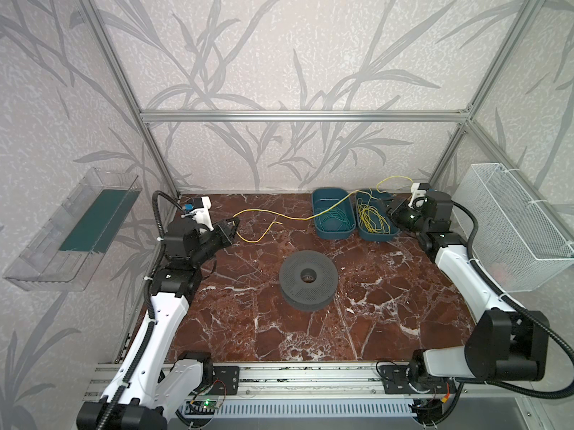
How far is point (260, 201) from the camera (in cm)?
121.1
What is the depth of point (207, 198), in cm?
67.3
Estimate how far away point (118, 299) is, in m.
0.876
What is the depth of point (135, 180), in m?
0.760
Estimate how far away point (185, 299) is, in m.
0.521
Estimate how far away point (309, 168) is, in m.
1.186
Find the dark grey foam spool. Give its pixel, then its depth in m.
(313, 285), 0.873 m
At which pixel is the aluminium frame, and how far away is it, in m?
(167, 172), 1.157 m
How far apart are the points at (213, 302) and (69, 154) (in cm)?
59.3
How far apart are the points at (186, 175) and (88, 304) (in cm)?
63.3
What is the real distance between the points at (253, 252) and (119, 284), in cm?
46.4
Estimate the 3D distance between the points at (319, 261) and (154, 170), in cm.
77.9
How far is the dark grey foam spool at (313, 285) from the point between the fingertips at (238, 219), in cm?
34.1
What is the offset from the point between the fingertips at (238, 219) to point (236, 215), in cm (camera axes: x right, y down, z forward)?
-0.4, -1.1, -0.4
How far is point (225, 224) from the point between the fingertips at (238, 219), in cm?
9.2
